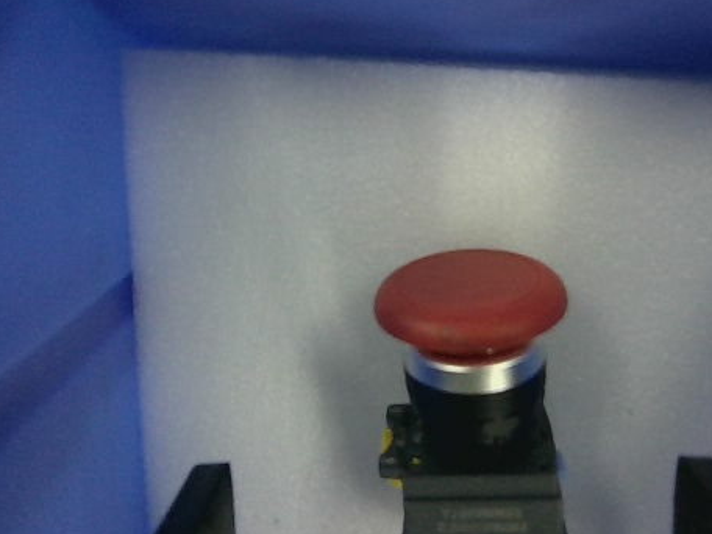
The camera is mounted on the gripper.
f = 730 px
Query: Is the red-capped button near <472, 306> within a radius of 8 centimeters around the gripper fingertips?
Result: yes
